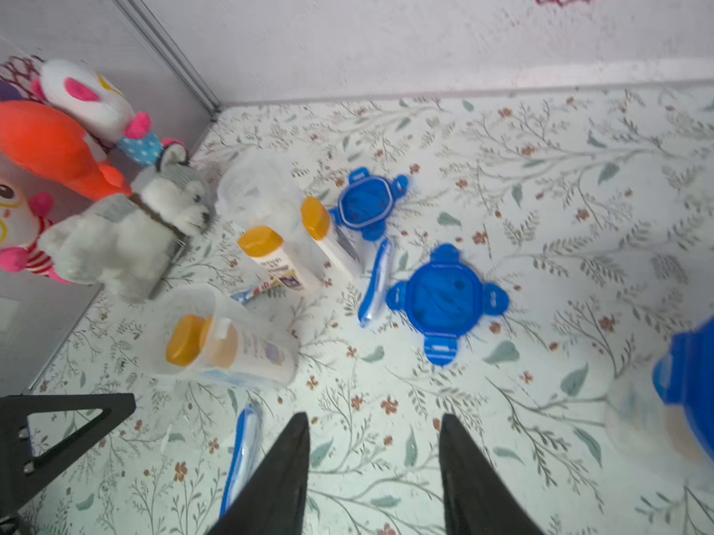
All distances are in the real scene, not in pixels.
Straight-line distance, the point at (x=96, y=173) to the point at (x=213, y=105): 33 cm.
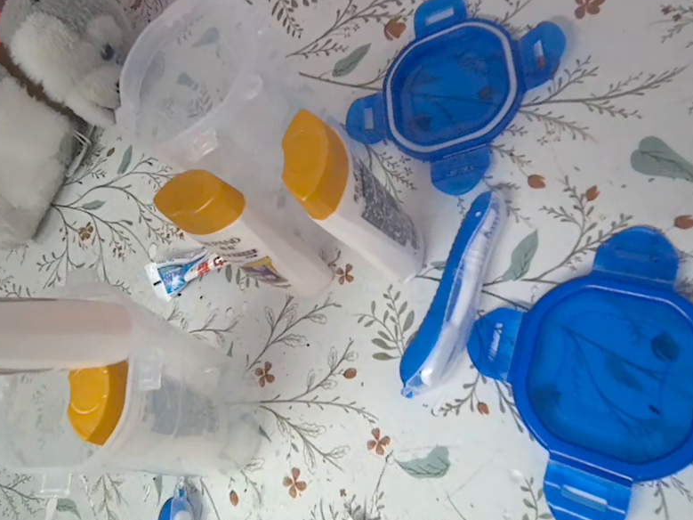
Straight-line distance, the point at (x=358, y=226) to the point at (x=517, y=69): 14 cm.
